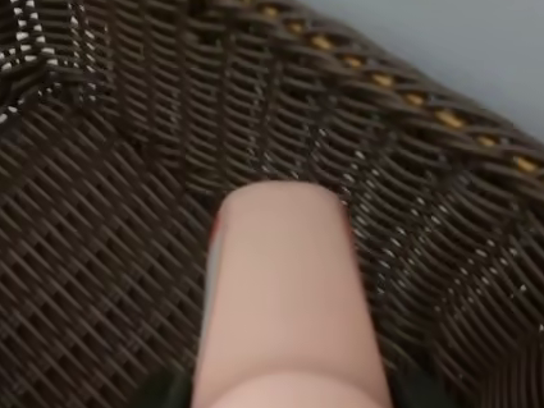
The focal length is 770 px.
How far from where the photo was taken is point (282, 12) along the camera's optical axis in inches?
10.35

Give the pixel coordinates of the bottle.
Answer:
(287, 288)

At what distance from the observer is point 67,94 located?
1.172 ft

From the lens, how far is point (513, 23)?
0.303 m

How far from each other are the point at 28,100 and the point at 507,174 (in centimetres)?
22.7

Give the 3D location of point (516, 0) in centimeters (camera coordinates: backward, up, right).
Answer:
(-29.8, 7.8, 9.3)

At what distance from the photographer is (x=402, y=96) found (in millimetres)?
246

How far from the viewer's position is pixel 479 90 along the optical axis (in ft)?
1.061

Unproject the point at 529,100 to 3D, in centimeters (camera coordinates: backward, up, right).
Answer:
(-31.2, 4.1, 10.3)

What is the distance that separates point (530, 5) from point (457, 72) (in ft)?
0.135

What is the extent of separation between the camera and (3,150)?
1.137ft

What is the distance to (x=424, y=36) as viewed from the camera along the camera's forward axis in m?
0.328

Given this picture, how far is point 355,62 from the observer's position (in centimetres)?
25.3
